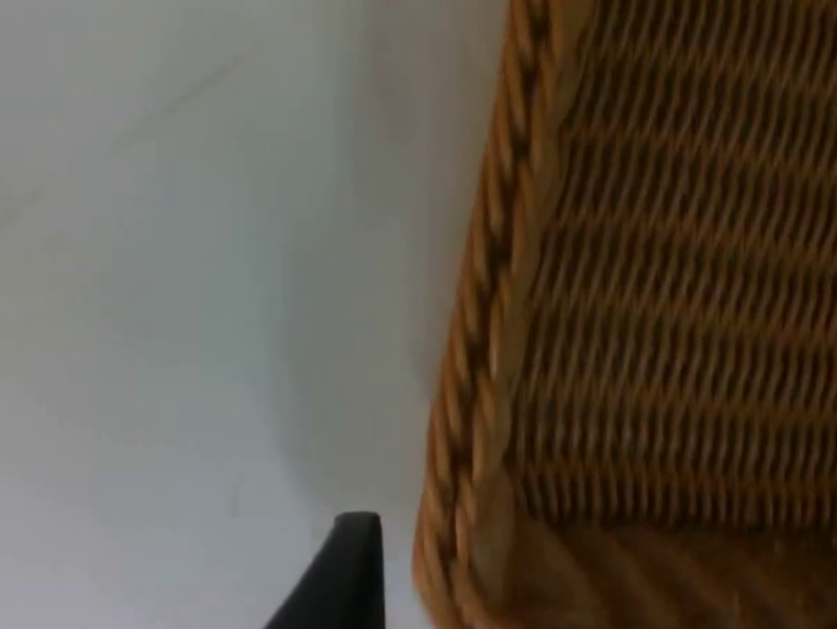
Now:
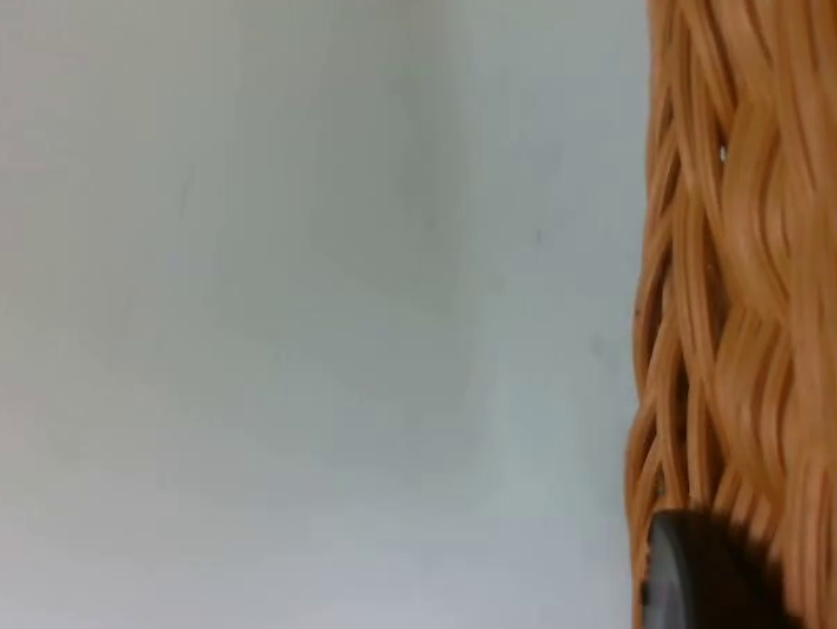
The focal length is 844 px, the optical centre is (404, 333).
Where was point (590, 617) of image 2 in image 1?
out of view
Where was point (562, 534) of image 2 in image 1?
out of view
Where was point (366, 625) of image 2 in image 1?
out of view
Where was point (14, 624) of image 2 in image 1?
out of view
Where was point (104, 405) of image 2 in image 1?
out of view
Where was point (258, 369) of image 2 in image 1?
out of view
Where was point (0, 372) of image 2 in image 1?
out of view
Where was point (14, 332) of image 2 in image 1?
out of view
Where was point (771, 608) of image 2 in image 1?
on the gripper
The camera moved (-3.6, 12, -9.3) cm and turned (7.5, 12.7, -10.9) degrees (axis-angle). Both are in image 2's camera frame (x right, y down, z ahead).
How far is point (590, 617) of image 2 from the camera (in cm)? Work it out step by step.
Match in image 1: out of view, so can't triangulate
Estimated depth ≈ 39.9 cm
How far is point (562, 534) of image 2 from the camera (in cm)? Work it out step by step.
Match in image 1: out of view, so can't triangulate
Estimated depth ≈ 39.3 cm
